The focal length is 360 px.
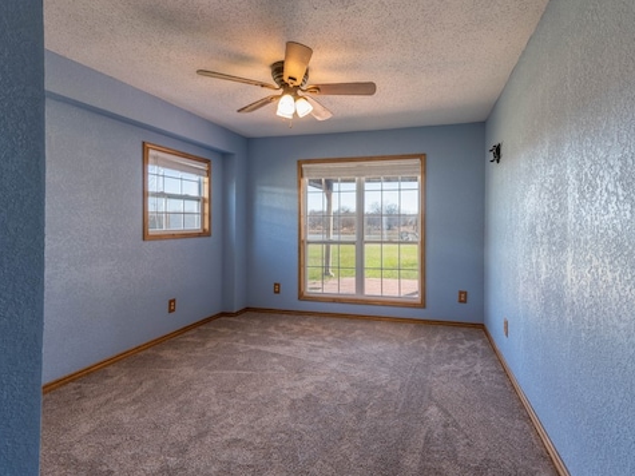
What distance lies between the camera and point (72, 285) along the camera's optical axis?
2945mm

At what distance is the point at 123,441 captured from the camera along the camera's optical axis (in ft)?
6.98

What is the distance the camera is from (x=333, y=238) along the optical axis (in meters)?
4.73

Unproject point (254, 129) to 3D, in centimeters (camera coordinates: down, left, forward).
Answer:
(-131, 73, 436)

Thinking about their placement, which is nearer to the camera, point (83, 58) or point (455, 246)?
point (83, 58)

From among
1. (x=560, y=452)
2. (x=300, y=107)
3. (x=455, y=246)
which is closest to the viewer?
(x=560, y=452)

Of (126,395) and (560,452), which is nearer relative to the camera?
(560,452)

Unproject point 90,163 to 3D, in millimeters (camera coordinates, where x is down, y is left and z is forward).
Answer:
(-599, 1792, 3035)

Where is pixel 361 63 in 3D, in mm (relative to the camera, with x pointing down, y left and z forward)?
(-1226, -317, 2482)

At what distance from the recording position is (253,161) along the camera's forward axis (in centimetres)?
490

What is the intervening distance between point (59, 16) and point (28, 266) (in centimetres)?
205

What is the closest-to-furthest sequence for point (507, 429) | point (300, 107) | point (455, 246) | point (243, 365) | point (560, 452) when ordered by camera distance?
point (560, 452) → point (507, 429) → point (300, 107) → point (243, 365) → point (455, 246)

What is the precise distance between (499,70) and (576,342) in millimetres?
2004

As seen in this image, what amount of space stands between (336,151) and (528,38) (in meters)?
2.66

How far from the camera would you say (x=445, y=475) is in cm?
174

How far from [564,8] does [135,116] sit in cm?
314

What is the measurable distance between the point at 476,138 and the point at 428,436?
10.4ft

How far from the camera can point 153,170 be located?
3672mm

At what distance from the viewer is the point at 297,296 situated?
4742 mm

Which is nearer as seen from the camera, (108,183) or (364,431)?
(364,431)

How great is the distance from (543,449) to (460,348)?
153 centimetres

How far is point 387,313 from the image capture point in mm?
4408

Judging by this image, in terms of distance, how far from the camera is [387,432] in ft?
6.90
